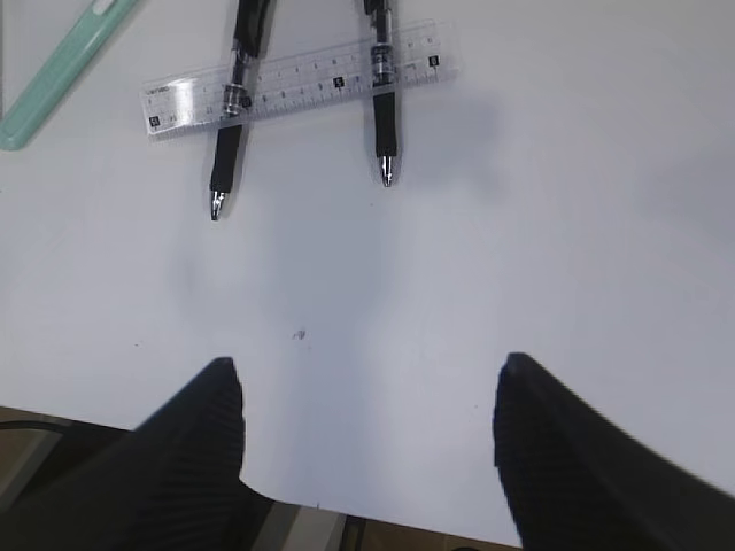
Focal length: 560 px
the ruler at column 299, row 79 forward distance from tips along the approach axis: 20.9 cm
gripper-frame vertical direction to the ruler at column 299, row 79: up
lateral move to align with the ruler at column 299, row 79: left by 3.0 cm
